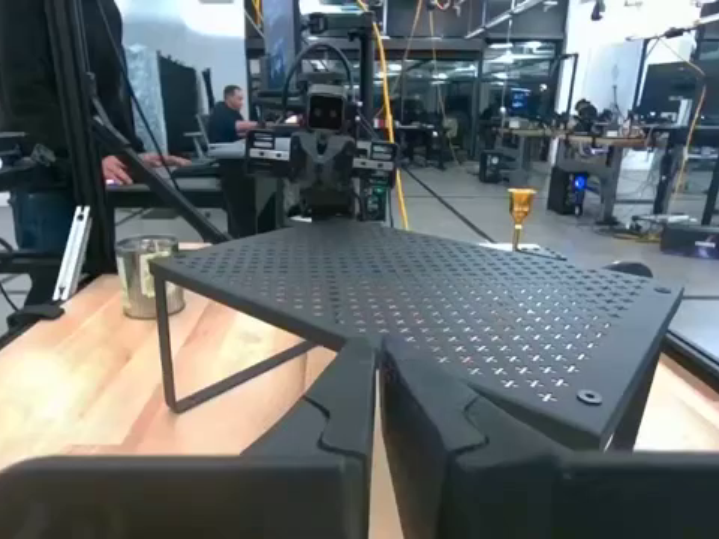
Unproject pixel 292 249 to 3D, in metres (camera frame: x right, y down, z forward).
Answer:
(-0.057, -0.017, 0.408)

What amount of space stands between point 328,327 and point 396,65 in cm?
534.5

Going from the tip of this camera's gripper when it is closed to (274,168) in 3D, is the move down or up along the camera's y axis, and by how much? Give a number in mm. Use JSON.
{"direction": "up", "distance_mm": 141}

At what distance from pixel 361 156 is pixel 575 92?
5.179 metres

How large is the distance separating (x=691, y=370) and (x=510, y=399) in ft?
1.363

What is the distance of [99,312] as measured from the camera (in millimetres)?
609

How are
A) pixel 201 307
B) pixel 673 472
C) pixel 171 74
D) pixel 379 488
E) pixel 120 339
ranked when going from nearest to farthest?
1. pixel 673 472
2. pixel 379 488
3. pixel 120 339
4. pixel 201 307
5. pixel 171 74

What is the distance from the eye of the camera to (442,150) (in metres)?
5.351

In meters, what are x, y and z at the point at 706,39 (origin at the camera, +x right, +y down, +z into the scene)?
(3.228, -2.146, 4.710)

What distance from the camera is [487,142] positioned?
17.521 feet

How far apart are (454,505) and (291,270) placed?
299 mm

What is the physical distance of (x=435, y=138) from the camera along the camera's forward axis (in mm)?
5305

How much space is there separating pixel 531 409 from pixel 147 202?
858 millimetres

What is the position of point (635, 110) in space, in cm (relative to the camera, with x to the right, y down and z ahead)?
(208.1, -120.5, 378.1)

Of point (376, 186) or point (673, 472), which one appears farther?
point (376, 186)

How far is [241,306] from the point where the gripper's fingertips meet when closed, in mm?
211

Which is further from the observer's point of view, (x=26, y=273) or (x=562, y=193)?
(x=562, y=193)

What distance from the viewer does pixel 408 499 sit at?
86 millimetres

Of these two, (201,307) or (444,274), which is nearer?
(444,274)

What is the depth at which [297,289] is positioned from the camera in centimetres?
31.8

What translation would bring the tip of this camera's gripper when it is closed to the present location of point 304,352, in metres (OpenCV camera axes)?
(-0.063, 0.070, 0.409)

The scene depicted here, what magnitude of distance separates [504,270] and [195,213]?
1.743 ft

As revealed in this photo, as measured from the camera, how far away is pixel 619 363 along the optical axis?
23.4 centimetres

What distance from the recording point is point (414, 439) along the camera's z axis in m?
0.082

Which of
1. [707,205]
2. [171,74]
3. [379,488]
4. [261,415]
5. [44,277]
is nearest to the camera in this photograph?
[379,488]

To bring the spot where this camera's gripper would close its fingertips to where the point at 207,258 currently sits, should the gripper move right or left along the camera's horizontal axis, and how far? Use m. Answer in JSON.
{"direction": "left", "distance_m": 0.124}

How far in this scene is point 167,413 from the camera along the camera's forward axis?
1.336ft
